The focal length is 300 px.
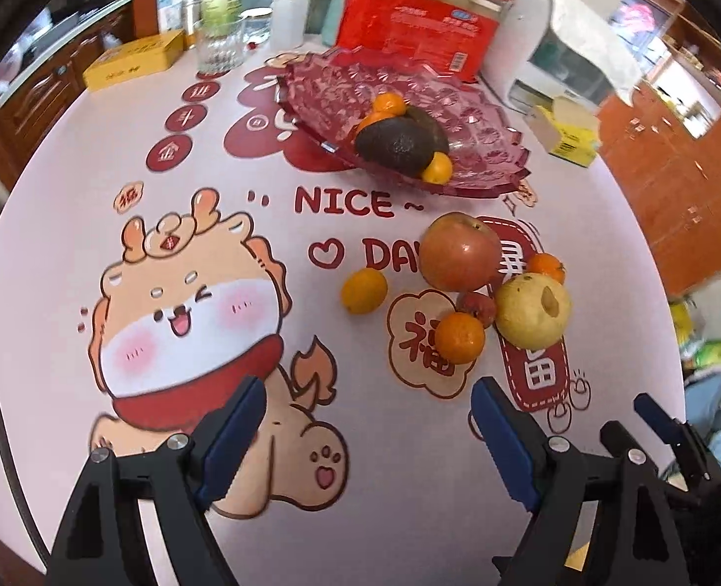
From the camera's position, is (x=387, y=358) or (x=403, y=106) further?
(x=403, y=106)

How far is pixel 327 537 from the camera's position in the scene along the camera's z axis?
162 mm

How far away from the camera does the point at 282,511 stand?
165 mm

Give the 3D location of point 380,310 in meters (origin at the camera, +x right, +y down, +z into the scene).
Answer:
(0.015, 0.013, 0.240)

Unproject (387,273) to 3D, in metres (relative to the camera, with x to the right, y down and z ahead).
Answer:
(0.023, -0.016, 0.255)

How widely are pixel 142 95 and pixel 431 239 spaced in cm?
46.3

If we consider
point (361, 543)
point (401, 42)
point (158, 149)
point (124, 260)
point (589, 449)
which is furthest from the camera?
point (401, 42)

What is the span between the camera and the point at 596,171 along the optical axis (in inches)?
18.75

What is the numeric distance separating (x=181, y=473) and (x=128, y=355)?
17.9 centimetres

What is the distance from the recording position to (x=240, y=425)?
87mm

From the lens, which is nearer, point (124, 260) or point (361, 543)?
point (361, 543)

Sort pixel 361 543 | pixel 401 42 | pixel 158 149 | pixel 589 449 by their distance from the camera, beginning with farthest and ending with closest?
pixel 401 42 > pixel 158 149 > pixel 589 449 > pixel 361 543

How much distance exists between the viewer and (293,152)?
0.289 m

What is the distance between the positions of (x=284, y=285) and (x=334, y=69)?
27.4cm

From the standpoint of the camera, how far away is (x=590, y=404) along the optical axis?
0.823 feet

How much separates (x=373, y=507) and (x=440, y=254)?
19.6 cm

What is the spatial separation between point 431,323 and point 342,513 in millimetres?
164

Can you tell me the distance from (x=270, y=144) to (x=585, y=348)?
418 millimetres

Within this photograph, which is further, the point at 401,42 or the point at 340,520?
the point at 401,42

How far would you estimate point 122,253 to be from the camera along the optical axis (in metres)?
0.207

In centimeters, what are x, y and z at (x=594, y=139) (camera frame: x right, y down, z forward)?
(45.4, -30.6, 40.5)

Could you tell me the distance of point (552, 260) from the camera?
0.263m

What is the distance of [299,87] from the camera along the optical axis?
0.257 m
